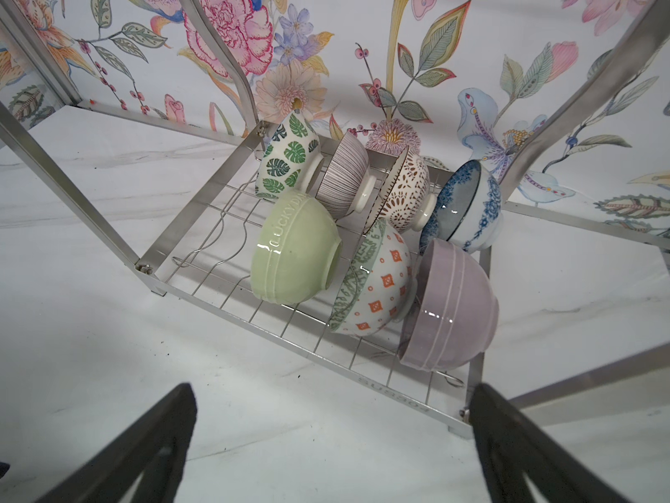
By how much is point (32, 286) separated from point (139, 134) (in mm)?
308

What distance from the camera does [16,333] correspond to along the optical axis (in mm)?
335

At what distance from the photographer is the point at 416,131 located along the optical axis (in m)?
0.46

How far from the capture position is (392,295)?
23.6 cm

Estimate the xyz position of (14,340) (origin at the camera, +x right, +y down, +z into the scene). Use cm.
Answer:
(-38.1, 9.9, 33.1)

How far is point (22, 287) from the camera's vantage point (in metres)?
0.37

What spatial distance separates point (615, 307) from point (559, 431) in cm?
17.9

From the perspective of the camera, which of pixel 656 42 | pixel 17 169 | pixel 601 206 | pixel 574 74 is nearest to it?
pixel 656 42

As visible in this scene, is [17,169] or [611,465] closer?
[611,465]

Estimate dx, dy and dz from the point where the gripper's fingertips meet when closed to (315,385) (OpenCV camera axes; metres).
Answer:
(-0.019, 0.090, 0.217)

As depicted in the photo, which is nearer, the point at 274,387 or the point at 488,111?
the point at 274,387

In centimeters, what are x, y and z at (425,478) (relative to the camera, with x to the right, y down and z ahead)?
(8.5, 19.9, 27.5)

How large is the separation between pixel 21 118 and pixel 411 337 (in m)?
0.85

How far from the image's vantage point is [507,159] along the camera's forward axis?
0.45m

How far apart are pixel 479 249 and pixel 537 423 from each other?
0.15 m

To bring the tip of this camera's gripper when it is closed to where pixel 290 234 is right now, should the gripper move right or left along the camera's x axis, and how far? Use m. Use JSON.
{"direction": "left", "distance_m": 0.037}

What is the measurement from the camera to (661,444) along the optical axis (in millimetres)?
292

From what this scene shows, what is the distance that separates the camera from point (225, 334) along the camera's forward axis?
34.0 cm

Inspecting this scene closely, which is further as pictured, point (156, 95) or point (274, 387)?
point (156, 95)

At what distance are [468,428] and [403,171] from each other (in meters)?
0.23

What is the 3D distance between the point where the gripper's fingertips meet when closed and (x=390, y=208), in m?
0.23

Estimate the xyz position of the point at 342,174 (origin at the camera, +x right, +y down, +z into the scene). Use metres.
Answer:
(0.008, -0.081, 0.311)

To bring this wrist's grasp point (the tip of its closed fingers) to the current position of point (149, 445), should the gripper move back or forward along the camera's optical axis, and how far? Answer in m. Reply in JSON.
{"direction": "back", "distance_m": 0.023}

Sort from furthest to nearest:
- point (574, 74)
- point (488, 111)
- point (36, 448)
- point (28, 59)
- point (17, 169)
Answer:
point (28, 59) → point (17, 169) → point (488, 111) → point (574, 74) → point (36, 448)

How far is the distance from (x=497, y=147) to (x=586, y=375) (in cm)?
38.7

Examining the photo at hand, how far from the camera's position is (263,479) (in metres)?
0.27

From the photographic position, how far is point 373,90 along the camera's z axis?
0.43 metres
